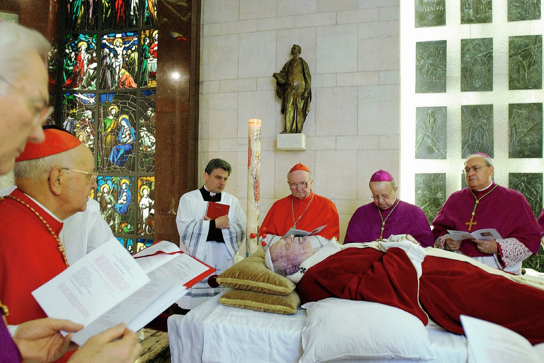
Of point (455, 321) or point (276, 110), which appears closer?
point (455, 321)

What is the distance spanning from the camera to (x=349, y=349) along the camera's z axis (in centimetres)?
236

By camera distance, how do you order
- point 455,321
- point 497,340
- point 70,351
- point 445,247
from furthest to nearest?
point 445,247 > point 455,321 > point 70,351 > point 497,340

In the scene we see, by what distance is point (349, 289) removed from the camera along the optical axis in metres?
2.82

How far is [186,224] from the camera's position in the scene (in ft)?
14.9

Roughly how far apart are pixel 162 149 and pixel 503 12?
555 centimetres

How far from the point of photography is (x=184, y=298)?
4.42 metres

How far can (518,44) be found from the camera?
5668 mm

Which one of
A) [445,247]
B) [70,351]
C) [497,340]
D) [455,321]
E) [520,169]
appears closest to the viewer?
[497,340]

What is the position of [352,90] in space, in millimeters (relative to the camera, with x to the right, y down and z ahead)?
(1216, -1359, 5824)

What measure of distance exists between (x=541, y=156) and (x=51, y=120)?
7.60 meters

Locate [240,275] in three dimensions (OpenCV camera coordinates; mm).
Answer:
(-257, 756, 3113)

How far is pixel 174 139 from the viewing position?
6.05m

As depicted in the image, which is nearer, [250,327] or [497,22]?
[250,327]

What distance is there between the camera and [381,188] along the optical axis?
181 inches

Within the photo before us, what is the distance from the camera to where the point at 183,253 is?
203 centimetres

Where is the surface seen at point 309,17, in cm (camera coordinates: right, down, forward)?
(59, -257, 606)

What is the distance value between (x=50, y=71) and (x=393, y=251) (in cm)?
631

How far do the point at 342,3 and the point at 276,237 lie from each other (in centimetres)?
374

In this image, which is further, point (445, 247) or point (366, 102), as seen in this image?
point (366, 102)

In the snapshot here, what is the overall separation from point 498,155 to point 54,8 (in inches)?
297

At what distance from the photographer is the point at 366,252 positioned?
10.4 feet

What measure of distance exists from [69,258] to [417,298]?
258 cm
